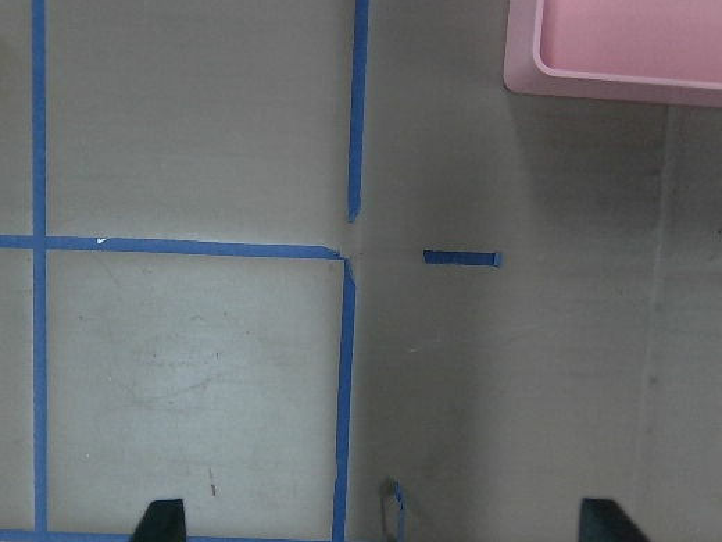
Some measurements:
**Question:** distance the spot at <46, 15> and the spot at <303, 496>
(1) 16.5 inches (2) 32.2 inches
**Answer:** 1

**Question:** distance the spot at <208, 393> and the spot at <24, 462>
(1) 1.4 inches (2) 3.8 inches (3) 6.3 inches (4) 2.3 inches
**Answer:** 3

**Question:** distance the spot at <27, 314> and the spot at <78, 501>
(1) 6.1 inches (2) 11.2 inches (3) 3.3 inches (4) 20.5 inches
**Answer:** 1

**Question:** What is the depth value of the spot at <208, 393>?
(1) 19.9 inches (2) 9.7 inches
**Answer:** 1

**Question:** Estimate the distance from the camera to the spot at <303, 496>.
(1) 20.3 inches (2) 9.3 inches
**Answer:** 1

**Question:** What's the camera's distance to the spot at <27, 314>?
(1) 32.7 inches (2) 19.4 inches
**Answer:** 2

**Question:** Tell me how far into the scene the spot at <203, 243> sits, measured from the camera.
(1) 11.1 inches (2) 19.4 inches (3) 59.4 inches (4) 34.0 inches
**Answer:** 2

